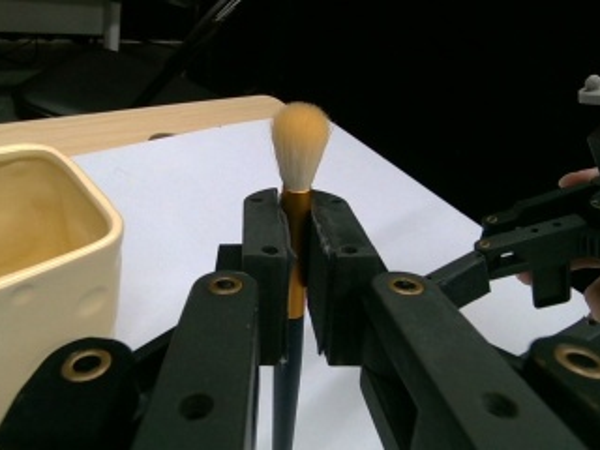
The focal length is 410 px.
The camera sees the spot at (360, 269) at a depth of 8.1 cm.
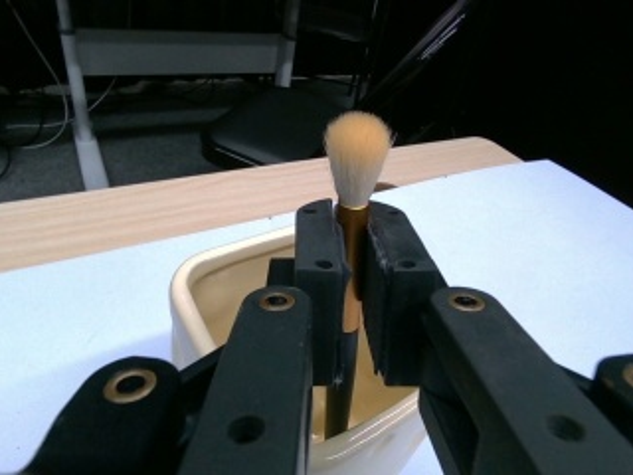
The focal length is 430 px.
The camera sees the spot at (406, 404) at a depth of 11.4 cm.
